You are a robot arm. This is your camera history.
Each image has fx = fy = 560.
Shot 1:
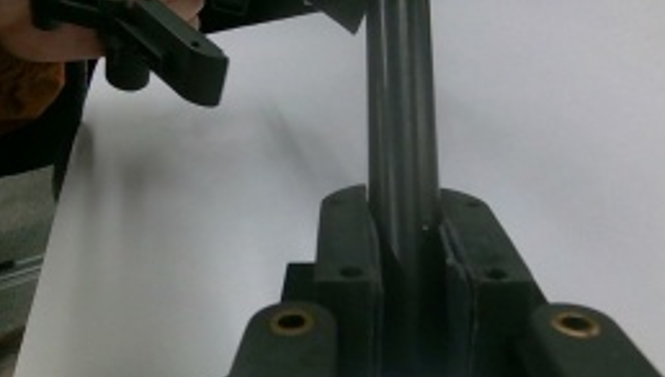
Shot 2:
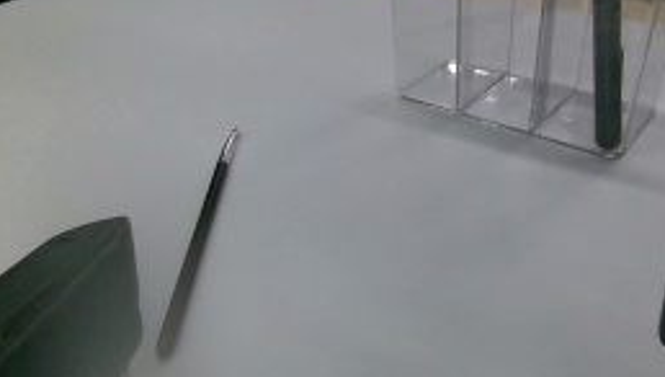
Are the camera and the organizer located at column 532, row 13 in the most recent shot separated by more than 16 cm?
yep

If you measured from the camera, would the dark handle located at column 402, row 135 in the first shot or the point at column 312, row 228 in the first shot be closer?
the dark handle located at column 402, row 135 in the first shot

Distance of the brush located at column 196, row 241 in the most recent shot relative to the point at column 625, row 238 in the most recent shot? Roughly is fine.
17 cm

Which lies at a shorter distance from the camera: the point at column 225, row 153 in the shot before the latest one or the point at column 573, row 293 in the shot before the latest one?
the point at column 573, row 293 in the shot before the latest one

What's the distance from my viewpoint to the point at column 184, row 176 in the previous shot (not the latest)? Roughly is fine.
33 cm

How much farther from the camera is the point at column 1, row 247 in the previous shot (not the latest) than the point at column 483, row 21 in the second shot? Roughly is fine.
117 cm

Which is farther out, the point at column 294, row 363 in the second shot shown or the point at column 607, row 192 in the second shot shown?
the point at column 607, row 192 in the second shot shown

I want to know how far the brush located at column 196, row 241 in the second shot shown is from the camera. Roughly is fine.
23 cm

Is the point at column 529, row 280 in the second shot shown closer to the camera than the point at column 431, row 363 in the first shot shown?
nope

